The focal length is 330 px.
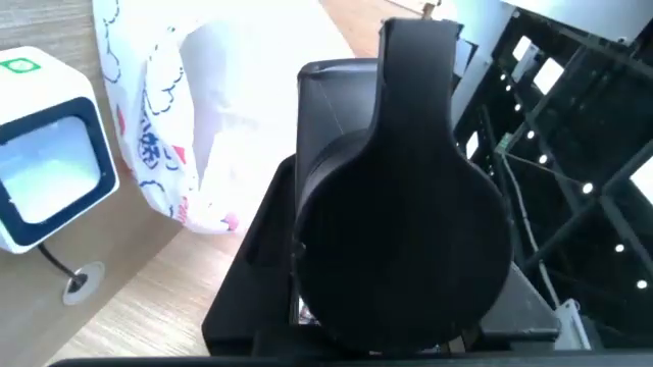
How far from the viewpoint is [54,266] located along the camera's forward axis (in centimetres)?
34.4

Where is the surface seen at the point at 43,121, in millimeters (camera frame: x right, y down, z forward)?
(-176, -37, 206)

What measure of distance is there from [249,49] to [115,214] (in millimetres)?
259

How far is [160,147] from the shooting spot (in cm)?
33.0

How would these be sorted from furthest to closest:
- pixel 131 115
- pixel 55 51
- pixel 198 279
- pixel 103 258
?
pixel 198 279 > pixel 103 258 > pixel 131 115 > pixel 55 51

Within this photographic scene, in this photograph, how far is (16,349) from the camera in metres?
0.344

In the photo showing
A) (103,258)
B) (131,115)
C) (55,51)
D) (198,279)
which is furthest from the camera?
(198,279)

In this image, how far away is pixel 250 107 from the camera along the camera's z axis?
471 millimetres

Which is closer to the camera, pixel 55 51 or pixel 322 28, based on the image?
pixel 55 51

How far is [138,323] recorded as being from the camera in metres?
0.453

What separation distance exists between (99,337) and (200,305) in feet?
0.419

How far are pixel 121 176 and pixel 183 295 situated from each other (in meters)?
0.214

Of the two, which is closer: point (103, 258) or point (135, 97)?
point (135, 97)

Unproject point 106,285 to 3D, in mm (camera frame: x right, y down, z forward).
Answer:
(-295, 140, 446)

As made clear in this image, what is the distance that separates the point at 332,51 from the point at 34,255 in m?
0.360

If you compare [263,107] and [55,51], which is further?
[263,107]

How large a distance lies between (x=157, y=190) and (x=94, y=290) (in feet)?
0.586

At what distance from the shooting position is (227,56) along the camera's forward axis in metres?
0.414

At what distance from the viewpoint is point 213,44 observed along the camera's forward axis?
40.0cm

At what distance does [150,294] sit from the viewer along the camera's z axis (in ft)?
1.601

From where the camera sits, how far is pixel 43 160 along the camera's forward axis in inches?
8.63

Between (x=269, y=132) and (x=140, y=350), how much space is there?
342mm

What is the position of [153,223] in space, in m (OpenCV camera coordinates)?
(-0.258, 0.062, 0.497)
